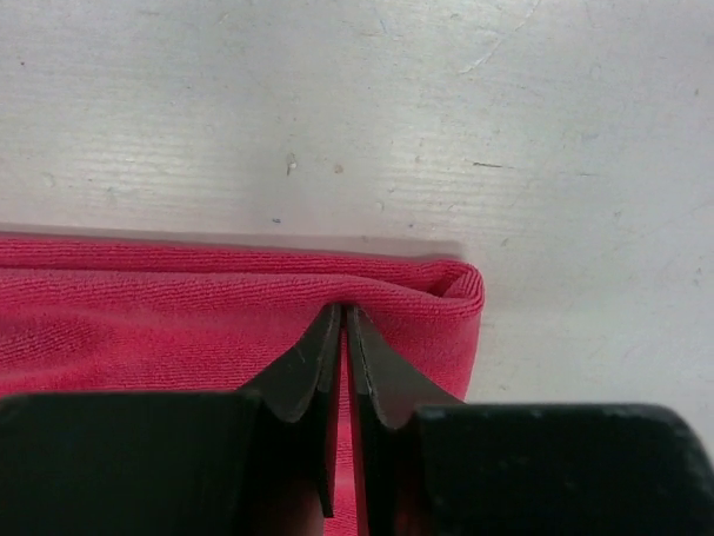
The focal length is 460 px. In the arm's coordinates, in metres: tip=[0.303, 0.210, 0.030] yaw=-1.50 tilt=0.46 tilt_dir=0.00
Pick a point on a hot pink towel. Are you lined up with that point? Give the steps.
Hot pink towel: at (64, 315)
Where the gripper would land: (341, 286)
Error right in the image ≈ -0.092 m
Error up in the image ≈ -0.001 m
Image right, in the arm's axes = (cos(yaw), sin(yaw)) = (cos(-1.50), sin(-1.50)) = (0.071, -0.997)
Image up, in the arm's axes = (-sin(yaw), cos(yaw)) = (0.997, 0.071)
Move = error right * image right + error up * image up = -0.092 * (0.071, -0.997) + (-0.001) * (0.997, 0.071) = (-0.008, 0.092) m
Goal = tip + move = (0.303, 0.210) + (-0.008, 0.092) = (0.295, 0.302) m
Length of the move = sqrt((-0.008)^2 + 0.092^2) = 0.092 m
Lined up (within 0.02 m)? 0.092 >= 0.02, so no
